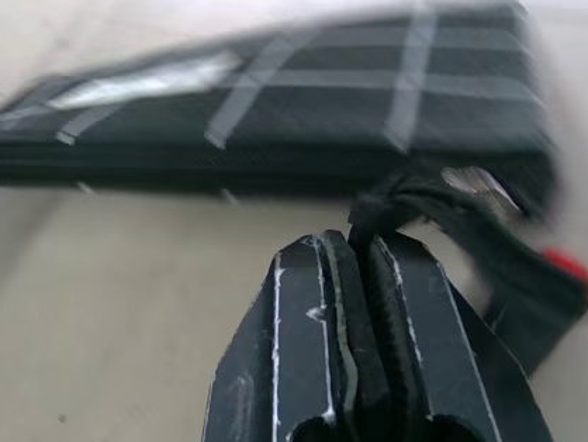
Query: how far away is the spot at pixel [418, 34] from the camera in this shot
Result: 0.162 m.
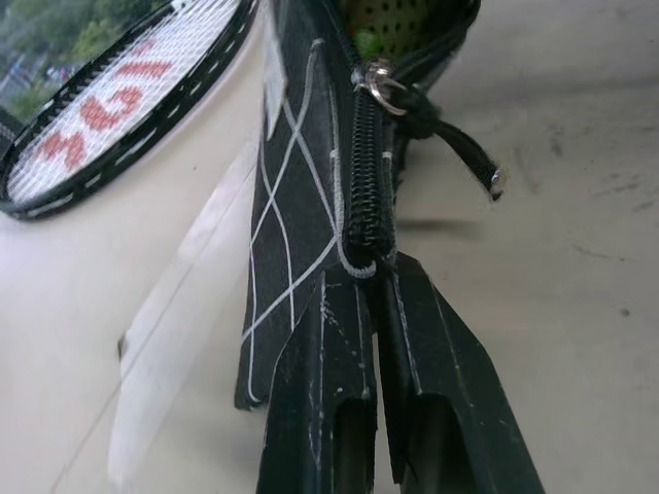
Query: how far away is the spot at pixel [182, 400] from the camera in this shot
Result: 0.177 m.
